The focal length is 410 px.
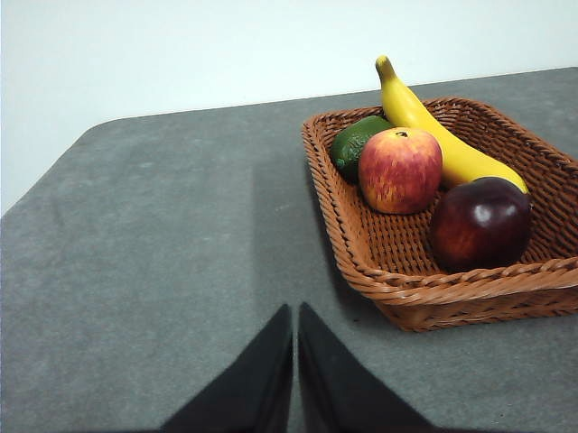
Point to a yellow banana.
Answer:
(442,135)

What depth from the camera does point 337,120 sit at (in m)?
0.447

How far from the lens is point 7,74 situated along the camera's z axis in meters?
0.637

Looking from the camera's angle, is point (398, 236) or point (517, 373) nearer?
point (517, 373)

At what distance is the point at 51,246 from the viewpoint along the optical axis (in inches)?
15.02

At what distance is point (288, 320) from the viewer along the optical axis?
111mm

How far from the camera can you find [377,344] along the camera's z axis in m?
0.259

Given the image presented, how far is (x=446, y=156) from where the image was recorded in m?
0.365

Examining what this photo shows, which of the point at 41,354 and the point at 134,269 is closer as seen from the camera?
the point at 41,354

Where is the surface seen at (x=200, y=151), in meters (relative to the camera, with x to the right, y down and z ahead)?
(-0.128, -0.089, 0.549)

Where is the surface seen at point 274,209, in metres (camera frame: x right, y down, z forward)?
(-0.022, -0.007, 0.407)

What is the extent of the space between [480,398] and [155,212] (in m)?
0.329

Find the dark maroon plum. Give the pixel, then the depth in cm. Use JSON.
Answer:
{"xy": [479, 223], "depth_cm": 25.8}

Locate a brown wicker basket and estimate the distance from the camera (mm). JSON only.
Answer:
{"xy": [424, 290], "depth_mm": 211}

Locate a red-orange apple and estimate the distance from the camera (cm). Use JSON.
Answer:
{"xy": [399, 170], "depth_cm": 32.4}

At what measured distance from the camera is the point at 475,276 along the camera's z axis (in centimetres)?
21.4

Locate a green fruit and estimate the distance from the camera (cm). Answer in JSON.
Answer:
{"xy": [357, 145], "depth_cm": 38.4}

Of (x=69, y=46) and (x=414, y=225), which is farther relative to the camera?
(x=69, y=46)

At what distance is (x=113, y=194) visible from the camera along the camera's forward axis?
46.1 centimetres

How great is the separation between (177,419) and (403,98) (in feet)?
1.278

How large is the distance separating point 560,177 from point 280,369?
11.89 inches

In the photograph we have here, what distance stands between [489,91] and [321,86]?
271 mm
